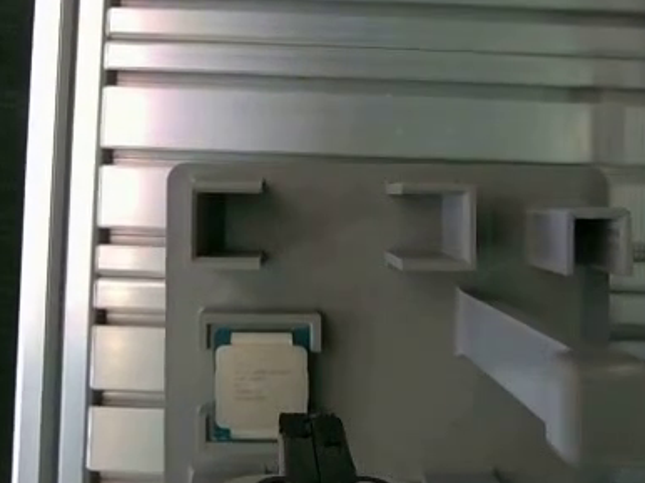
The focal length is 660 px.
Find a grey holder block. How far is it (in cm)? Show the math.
Pixel: (580, 224)
Edge pixels: (527, 241), (630, 241)
Apparent size = 630 - 527 = 103 px
Physical size ≈ 4.6 cm
Depth = focal length * physical size / apparent size = 660 * 4.6 / 103 = 29.5 cm
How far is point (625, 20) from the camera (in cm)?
33.6
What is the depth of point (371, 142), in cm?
33.1
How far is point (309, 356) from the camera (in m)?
0.320
